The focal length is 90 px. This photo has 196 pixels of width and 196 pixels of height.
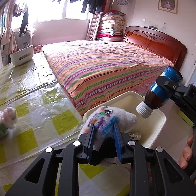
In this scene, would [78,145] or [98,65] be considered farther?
[98,65]

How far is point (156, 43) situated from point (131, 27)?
0.902m

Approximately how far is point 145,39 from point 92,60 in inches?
79.00

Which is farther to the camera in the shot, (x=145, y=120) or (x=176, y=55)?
(x=176, y=55)

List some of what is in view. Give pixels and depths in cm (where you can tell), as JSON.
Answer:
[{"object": "yellow-checked plastic-covered table", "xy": [28, 96], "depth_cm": 25.7}, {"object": "blister pack", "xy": [134, 135], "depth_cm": 31.1}, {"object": "cream plastic bin", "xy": [154, 130], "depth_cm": 26.4}, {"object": "white plush toy", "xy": [109, 119], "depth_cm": 11.5}, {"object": "white box", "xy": [21, 55]}, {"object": "striped cover", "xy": [104, 70], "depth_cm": 42.1}]

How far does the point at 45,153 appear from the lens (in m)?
0.056

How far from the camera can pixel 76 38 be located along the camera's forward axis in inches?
93.74

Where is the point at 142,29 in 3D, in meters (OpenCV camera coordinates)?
(1.057, -1.728, 1.656)

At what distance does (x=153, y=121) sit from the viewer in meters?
0.273

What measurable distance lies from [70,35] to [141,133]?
293.1 centimetres

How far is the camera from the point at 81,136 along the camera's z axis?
88 millimetres

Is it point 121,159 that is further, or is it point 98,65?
point 98,65

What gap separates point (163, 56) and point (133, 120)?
6.749ft

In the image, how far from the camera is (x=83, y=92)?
1.121 feet

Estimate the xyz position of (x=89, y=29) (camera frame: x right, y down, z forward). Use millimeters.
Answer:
(-296, -2124, 2279)

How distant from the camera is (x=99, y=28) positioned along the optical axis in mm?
2253

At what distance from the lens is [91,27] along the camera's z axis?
2.235 m

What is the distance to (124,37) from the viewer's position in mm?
2064
